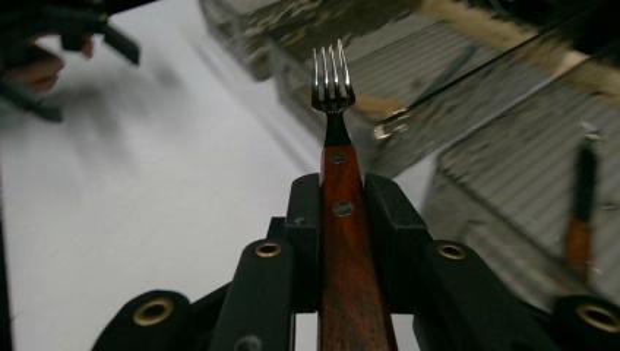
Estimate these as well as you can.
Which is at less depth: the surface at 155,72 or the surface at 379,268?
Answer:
the surface at 379,268
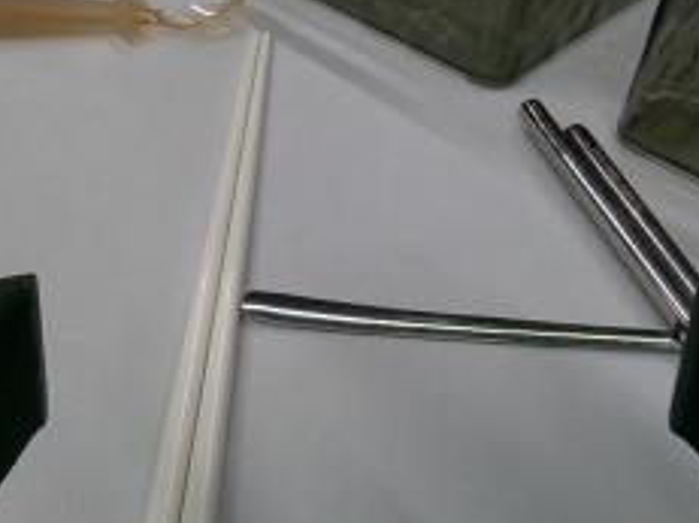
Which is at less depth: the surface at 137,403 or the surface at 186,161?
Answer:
the surface at 137,403
